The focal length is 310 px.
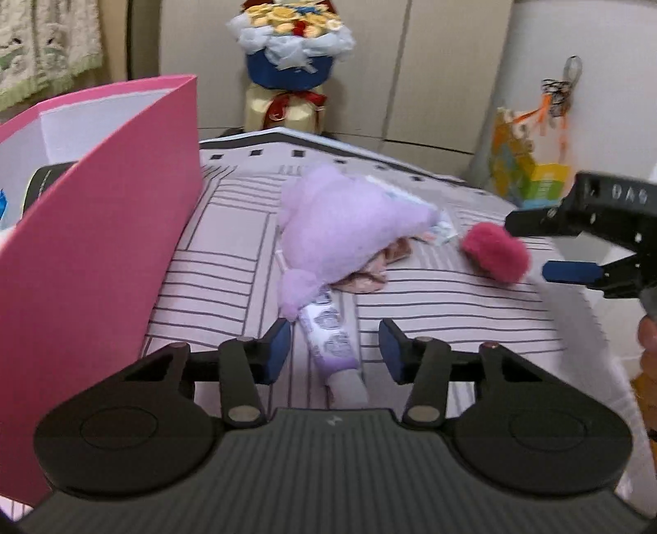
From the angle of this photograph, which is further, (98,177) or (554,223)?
(554,223)

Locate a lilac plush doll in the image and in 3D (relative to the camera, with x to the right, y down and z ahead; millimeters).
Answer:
[332,238], at (1, -9, 175)

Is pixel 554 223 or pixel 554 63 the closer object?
pixel 554 223

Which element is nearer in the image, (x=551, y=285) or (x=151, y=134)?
(x=151, y=134)

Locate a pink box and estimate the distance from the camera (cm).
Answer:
(102, 229), 10.6 cm

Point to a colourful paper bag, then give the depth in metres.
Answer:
[529, 164], 0.526 metres

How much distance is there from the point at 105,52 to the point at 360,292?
115.3cm

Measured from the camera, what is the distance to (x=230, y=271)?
206 mm

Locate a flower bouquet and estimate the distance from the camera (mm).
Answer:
(291, 49), 484 mm

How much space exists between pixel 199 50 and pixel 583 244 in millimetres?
1084

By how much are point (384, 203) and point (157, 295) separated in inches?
6.16

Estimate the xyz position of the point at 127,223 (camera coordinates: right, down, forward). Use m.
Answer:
(-0.103, -0.015, 0.130)

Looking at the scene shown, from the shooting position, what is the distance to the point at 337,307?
0.655 feet

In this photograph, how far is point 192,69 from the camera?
2.303ft

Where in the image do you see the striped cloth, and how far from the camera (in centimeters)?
(431,299), 21.2 centimeters

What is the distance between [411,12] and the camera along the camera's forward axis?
2.132 feet

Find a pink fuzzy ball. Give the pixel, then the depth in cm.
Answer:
[495, 250], 22.3 cm

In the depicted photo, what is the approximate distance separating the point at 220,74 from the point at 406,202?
810 millimetres

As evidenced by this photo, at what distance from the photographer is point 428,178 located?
0.404 meters

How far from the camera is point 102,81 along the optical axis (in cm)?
72.8

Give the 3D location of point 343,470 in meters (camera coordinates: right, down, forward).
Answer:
(0.002, 0.037, 0.043)

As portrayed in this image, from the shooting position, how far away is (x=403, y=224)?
0.179 meters

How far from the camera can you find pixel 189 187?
235mm
